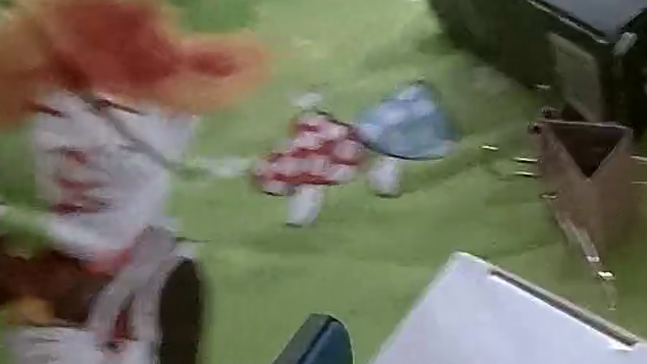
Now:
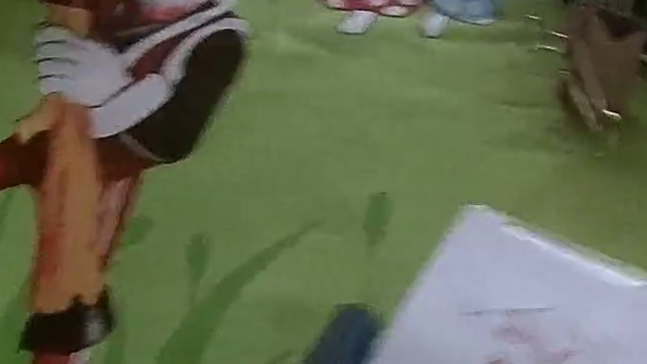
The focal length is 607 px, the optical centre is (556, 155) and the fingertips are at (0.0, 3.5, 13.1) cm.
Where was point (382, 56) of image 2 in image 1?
[345, 241]
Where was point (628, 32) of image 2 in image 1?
[607, 150]
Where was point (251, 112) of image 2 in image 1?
[235, 362]
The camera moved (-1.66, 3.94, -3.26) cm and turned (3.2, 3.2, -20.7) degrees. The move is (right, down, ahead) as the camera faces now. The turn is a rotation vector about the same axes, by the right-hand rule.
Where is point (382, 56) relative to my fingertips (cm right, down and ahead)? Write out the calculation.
Same point in image 1: (345, 241)
Lens distortion: small
Corrected for the turn = (345, 241) rotated by (-3.2, -3.2, 20.7) degrees = (282, 188)
Disparity in y = 188 - 56 = 132 px
Pixels from centre = 188 - 155 = 33 px
Depth = (focal length * move down - pixels from centre * move ahead) / disparity = (607 * 3.94 - 33 * (-3.26)) / 132 = (2391.58 - (-107.58)) / 132 = 2499.16 / 132 = 18.9 cm
Right of the camera: about -5.6 cm
Down from the camera: about -3.2 cm
From the fingertips = (right, down, depth) - fingertips = (-5.6, -3.2, 18.9) - (0.0, 3.5, 13.1) = (-5.6, -6.7, 5.8) cm
Is that point where the fingertips would close? no
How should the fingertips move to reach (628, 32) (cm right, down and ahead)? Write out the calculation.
Same point in image 1: (607, 150)
Lens distortion: small
Corrected for the turn = (607, 150) rotated by (-3.2, -3.2, 20.7) degrees = (566, 195)
Disparity in y = 195 - 32 = 163 px
Pixels from centre = 195 - 155 = 40 px
Depth = (focal length * move down - pixels from centre * move ahead) / disparity = (607 * 3.94 - 40 * (-3.26)) / 163 = (2391.58 - (-130.4)) / 163 = 2521.98 / 163 = 15.5 cm
Right of the camera = (x - centre x) * depth / focal length = (628 - 556) * 15.5 / 607 = 1.8 cm
Down from the camera = (y - centre y) * depth / focal length = (32 - 155) * 15.5 / 607 = -3.1 cm
From the fingertips = (right, down, depth) - fingertips = (1.8, -3.1, 15.5) - (0.0, 3.5, 13.1) = (1.8, -6.6, 2.4) cm
Is that point where the fingertips would close? no
